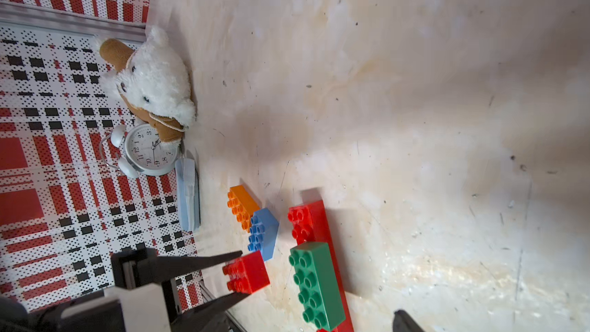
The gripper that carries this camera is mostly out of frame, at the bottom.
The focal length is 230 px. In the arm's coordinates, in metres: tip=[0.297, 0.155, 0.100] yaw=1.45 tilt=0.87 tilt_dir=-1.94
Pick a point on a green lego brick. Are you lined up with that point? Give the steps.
Green lego brick: pixel (315, 278)
Going straight down, the gripper lands at: (415, 251)
Error right in the picture: about -0.061 m
Error up in the picture: about -0.035 m
Picture right, in the arm's axes = (cos(yaw), sin(yaw)) = (cos(1.45), sin(1.45)) = (0.121, 0.993)
Picture up, in the arm's axes = (-sin(yaw), cos(yaw)) = (-0.993, 0.121)
Move = error right * picture right + error up * picture up = -0.061 * (0.121, 0.993) + (-0.035) * (-0.993, 0.121) = (0.027, -0.065) m
Target = tip + move = (0.297, 0.155) + (0.027, -0.065) = (0.324, 0.090) m
Length of the move = sqrt(0.027^2 + (-0.065)^2) = 0.070 m
Lined up (within 0.02 m)? 0.070 >= 0.02, so no
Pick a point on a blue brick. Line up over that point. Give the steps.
Blue brick: pixel (264, 225)
Going straight down, the gripper lands at: (415, 251)
Error right in the picture: about -0.174 m
Error up in the picture: about -0.031 m (as if seen from straight overhead; perspective puts the point's pixel above the landing spot)
Picture right, in the arm's axes = (cos(yaw), sin(yaw)) = (cos(1.45), sin(1.45)) = (0.121, 0.993)
Picture up, in the arm's axes = (-sin(yaw), cos(yaw)) = (-0.993, 0.121)
Move = error right * picture right + error up * picture up = -0.174 * (0.121, 0.993) + (-0.031) * (-0.993, 0.121) = (0.010, -0.177) m
Target = tip + move = (0.297, 0.155) + (0.010, -0.177) = (0.307, -0.022) m
Length of the move = sqrt(0.010^2 + (-0.177)^2) = 0.177 m
Lined up before moving (within 0.02 m)? 0.177 >= 0.02, so no
